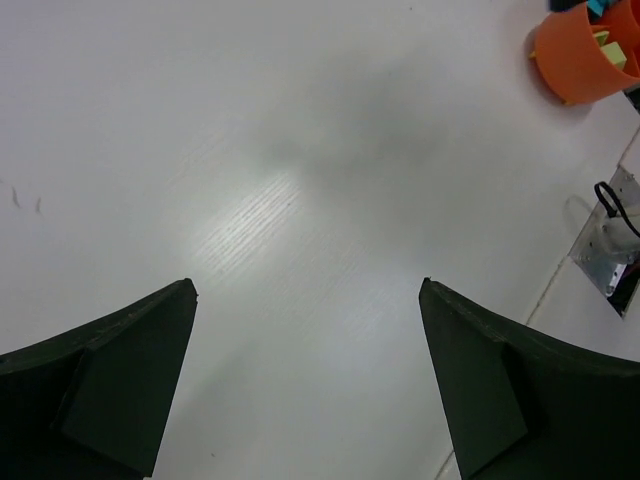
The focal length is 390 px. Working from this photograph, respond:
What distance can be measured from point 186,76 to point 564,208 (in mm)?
522

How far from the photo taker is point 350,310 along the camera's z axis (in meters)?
0.41

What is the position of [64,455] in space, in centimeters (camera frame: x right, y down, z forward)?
(-5.1, 4.2, 7.6)

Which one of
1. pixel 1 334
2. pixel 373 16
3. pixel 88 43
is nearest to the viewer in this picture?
pixel 1 334

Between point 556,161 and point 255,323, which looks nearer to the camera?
point 255,323

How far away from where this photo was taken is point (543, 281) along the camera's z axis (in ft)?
1.69

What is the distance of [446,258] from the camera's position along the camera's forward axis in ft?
1.53

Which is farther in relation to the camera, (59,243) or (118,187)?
(118,187)

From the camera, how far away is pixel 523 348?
0.262 feet

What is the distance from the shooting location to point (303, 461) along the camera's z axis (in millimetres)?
369

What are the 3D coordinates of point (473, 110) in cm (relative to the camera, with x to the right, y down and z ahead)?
(20.0, -17.4, 52.0)

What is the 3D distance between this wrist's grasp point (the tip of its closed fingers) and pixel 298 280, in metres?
0.25

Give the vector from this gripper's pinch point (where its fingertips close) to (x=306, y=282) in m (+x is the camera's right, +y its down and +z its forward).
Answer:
(-0.011, 0.024, 0.250)

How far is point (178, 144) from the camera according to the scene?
375 mm

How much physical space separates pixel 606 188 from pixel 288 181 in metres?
0.48

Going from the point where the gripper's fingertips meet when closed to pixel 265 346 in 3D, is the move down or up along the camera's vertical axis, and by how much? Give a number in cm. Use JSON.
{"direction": "down", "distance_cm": 8.3}

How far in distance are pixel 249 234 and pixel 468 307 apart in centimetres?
29.9

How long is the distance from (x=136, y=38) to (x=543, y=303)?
1.831 ft

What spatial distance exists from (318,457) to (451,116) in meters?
0.43

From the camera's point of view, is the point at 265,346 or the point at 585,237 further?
the point at 585,237

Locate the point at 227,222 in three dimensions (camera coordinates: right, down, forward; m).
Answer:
(-0.093, -0.017, 0.380)

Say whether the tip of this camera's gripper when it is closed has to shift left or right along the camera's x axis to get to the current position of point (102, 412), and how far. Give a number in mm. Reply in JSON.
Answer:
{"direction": "left", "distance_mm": 43}

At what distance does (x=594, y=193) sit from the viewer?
0.58 meters

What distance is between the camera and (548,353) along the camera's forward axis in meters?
0.08

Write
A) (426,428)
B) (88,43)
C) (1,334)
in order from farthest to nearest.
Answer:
(426,428)
(88,43)
(1,334)

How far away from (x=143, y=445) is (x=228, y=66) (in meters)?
0.39

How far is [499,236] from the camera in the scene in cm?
50.1
